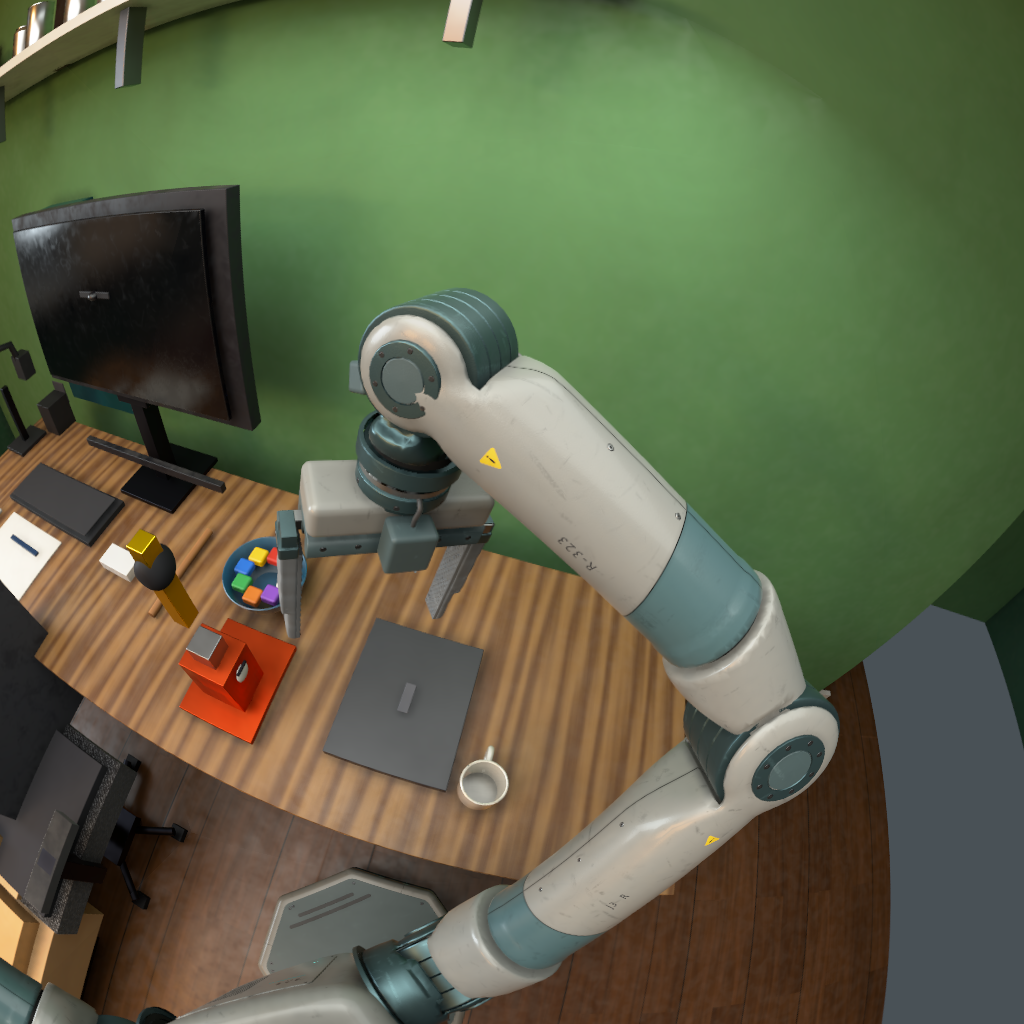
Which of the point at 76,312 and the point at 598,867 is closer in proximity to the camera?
the point at 598,867

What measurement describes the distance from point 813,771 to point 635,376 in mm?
854

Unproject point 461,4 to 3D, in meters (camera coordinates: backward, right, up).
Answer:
(-0.362, -0.066, 0.666)

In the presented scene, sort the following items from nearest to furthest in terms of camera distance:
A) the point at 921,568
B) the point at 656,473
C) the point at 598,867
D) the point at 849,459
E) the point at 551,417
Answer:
1. the point at 551,417
2. the point at 656,473
3. the point at 598,867
4. the point at 849,459
5. the point at 921,568

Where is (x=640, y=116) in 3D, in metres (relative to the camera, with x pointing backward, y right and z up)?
(-0.593, 0.220, 0.677)

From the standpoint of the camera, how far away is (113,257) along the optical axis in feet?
1.875

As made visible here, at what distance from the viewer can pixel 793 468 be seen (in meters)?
1.020

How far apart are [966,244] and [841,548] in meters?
0.902

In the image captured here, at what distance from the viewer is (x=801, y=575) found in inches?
49.59

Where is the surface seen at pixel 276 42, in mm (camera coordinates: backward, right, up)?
(-526, -472, 940)

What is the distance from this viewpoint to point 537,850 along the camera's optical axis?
68.4 cm

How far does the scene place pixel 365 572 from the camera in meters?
1.022

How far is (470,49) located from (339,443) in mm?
1027

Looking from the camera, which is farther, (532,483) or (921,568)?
(921,568)

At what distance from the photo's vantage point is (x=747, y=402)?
0.937 m

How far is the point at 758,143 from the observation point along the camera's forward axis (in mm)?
570

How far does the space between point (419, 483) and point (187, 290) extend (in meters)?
0.709

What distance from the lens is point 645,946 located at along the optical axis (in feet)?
3.483

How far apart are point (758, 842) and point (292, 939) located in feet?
5.373

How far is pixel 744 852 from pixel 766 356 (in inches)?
67.70

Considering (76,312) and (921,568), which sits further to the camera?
(921,568)

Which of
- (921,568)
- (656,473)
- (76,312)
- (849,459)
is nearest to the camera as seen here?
(656,473)

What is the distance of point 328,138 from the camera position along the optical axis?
2.258 ft
